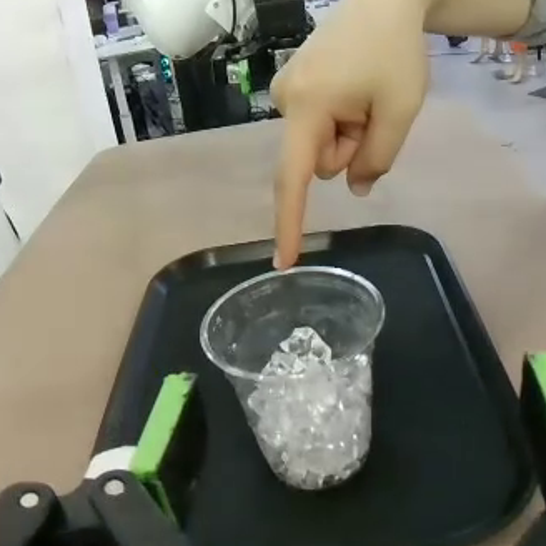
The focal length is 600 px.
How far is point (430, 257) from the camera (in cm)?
51.2
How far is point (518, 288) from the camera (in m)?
0.458
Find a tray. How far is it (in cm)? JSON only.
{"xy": [445, 476], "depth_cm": 30.4}
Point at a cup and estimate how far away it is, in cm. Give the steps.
Pixel: (290, 335)
Opposite edges: (265, 275), (366, 453)
Apparent span = √((366 - 265)² + (453 - 275)²) = 205 px
Physical span ≈ 11.5 cm
Distance = focal length × physical span / apparent span = 600 × 11.5 / 205 = 33.7 cm
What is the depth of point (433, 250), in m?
0.510
